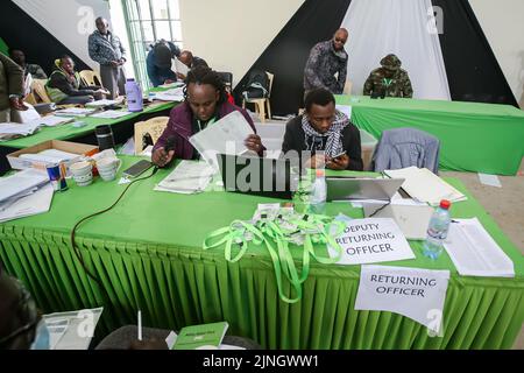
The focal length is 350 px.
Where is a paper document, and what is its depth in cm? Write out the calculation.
Pixel: (425, 185)
Edges: (386, 170), (465, 199)
Size in the image = sqrt((465 - 386)^2 + (199 - 170)^2) = 84 px
Real size ≈ 36.7 cm
Depth = focal length * real size / size in the image = 350 * 36.7 / 84 = 152.9 cm
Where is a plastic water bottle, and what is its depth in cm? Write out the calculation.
Pixel: (437, 231)
Edges: (430, 257), (445, 199)
Size in the image = sqrt((445 - 430)^2 + (257 - 199)^2) = 60 px
Real size ≈ 19.4 cm
Depth = focal length * real size / size in the image = 350 * 19.4 / 60 = 113.2 cm
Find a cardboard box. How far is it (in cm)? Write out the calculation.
Pixel: (49, 146)
Edges: (8, 160), (96, 146)
Size in the image = sqrt((96 - 8)^2 + (160 - 146)^2) = 89 px
Real size ≈ 47.1 cm
Depth = focal length * real size / size in the image = 350 * 47.1 / 89 = 185.2 cm
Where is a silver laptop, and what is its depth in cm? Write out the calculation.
Pixel: (362, 188)
Edges: (327, 189), (401, 185)
Size in the image = sqrt((401 - 327)^2 + (189 - 185)^2) = 74 px
Real size ≈ 28.8 cm
Depth = focal length * real size / size in the image = 350 * 28.8 / 74 = 136.2 cm
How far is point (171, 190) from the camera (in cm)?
154.7
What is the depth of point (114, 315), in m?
1.440
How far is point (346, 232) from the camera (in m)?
1.262
